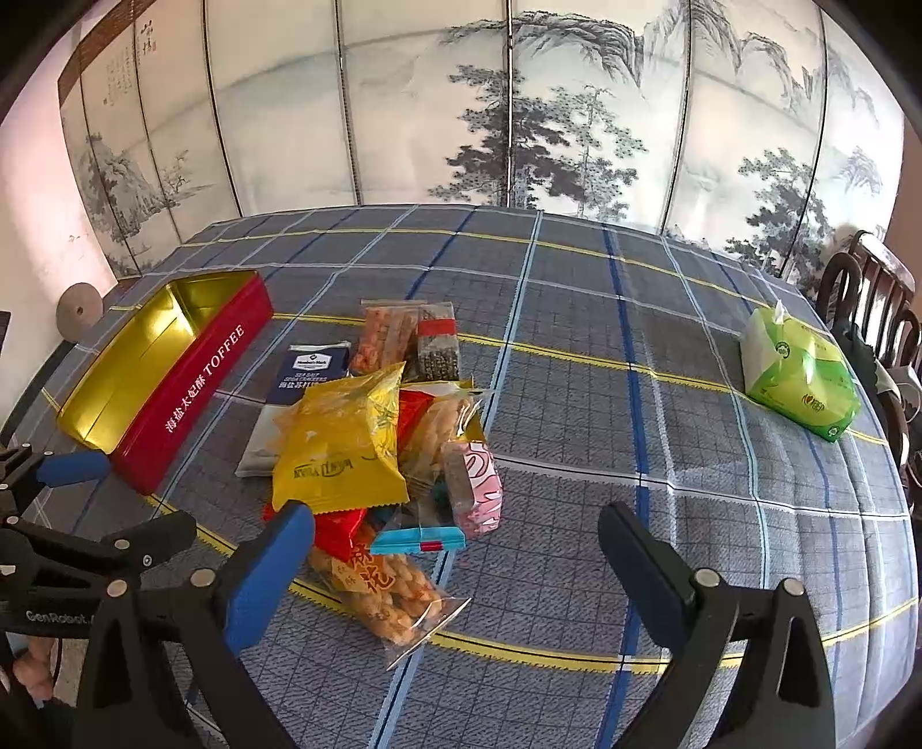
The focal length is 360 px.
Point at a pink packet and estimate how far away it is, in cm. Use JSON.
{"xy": [475, 487], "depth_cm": 14.8}
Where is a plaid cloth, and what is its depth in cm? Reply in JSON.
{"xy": [600, 336], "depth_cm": 29.1}
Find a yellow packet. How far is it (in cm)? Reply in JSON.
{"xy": [337, 461], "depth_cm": 16.2}
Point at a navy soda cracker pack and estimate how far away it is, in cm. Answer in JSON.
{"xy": [305, 365], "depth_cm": 25.1}
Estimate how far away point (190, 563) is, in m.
0.160
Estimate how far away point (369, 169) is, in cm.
92.2
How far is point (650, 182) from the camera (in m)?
0.767
